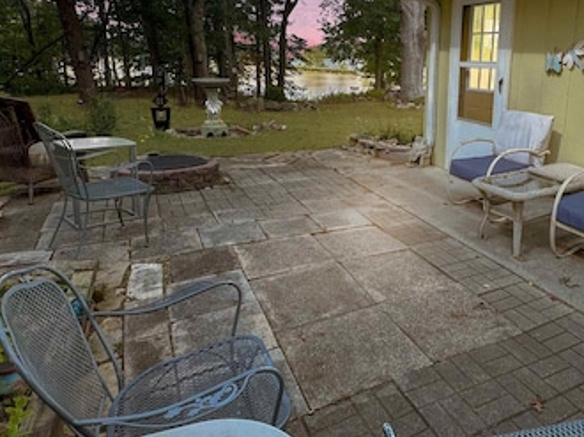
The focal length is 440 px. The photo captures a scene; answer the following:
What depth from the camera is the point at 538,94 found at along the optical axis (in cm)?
377

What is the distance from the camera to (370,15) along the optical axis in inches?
573

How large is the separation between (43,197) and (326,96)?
10520 mm

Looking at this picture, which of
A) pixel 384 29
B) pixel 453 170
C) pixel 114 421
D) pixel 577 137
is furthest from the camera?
pixel 384 29

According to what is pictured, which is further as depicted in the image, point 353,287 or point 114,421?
point 353,287

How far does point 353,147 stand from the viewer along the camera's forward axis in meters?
6.81

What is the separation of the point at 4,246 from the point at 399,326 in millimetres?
3012

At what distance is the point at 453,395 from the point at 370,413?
0.37m

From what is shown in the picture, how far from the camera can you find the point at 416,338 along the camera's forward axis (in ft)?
7.67

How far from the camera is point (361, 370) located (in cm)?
217

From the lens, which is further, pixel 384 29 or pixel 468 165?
pixel 384 29

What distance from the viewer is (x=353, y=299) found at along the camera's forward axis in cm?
275

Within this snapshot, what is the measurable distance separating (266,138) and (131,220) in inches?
163

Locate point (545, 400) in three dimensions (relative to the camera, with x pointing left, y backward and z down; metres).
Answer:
(-1.10, -1.82, 0.78)

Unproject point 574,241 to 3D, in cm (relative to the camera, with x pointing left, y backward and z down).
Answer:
(-231, -325, 20)

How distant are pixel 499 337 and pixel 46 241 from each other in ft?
11.0

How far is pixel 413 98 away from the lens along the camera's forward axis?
11171mm

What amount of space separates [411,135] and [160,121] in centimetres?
476

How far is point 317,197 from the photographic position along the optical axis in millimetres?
4694

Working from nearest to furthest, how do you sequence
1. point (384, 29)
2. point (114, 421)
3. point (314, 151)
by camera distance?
1. point (114, 421)
2. point (314, 151)
3. point (384, 29)

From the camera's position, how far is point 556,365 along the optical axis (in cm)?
201

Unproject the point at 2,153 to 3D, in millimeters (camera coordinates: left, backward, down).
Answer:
(2560, -4844, -674)

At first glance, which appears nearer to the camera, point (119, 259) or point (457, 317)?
point (457, 317)
